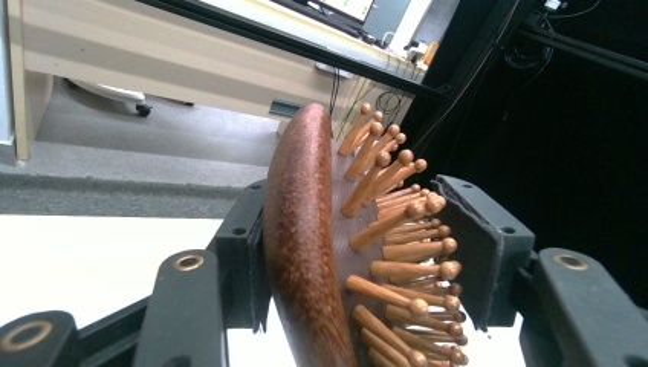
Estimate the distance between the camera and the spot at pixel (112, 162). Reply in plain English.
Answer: About 128 cm.
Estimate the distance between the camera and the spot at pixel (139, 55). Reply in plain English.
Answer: About 108 cm.
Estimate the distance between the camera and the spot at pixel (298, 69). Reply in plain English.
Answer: About 132 cm.
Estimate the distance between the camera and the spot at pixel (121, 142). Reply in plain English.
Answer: About 139 cm.
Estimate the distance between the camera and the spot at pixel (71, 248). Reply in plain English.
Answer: About 27 cm.
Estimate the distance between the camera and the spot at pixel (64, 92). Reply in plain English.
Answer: About 152 cm.
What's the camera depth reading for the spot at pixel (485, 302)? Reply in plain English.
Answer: Close to 9 cm.
